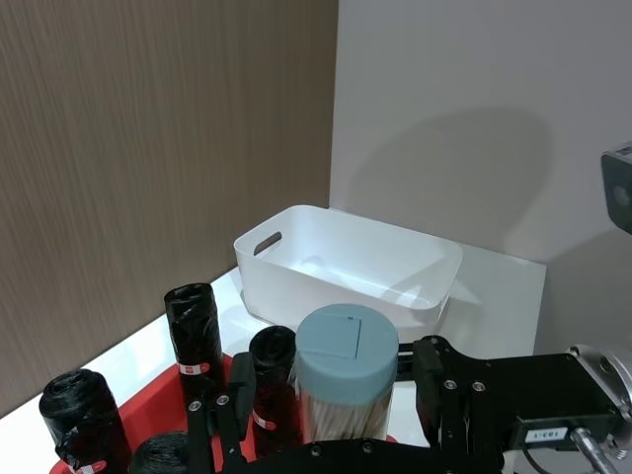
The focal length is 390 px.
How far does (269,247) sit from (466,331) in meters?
0.358

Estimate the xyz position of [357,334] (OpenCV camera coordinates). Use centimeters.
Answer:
(1.9, 4.8, 18.3)

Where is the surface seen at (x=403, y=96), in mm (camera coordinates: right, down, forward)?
(170, -269, 771)

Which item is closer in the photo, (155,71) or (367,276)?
(155,71)

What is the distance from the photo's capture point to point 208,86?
56.2 cm

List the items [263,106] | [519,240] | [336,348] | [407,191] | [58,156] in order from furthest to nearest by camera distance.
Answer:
1. [407,191]
2. [519,240]
3. [263,106]
4. [58,156]
5. [336,348]

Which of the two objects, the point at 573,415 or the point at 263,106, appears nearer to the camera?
the point at 573,415

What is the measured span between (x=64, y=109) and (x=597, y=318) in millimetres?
898

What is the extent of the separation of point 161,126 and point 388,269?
40.6 centimetres

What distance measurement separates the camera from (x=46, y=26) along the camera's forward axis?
0.375 m

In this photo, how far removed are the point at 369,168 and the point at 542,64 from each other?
37.3 centimetres

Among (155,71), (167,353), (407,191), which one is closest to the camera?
(155,71)

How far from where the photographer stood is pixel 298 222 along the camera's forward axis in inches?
27.31

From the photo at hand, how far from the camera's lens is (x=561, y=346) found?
2.553ft

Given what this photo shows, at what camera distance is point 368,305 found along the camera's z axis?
462 mm

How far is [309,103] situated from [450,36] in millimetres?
286

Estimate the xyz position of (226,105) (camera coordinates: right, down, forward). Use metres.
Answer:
(-0.141, -0.195, 0.599)

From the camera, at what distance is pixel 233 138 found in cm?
63.3

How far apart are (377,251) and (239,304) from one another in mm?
242

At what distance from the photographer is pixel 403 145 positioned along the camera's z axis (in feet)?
2.651

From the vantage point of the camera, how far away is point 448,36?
0.686 meters

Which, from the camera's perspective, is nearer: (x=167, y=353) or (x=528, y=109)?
(x=167, y=353)

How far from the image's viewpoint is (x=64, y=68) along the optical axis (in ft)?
1.304
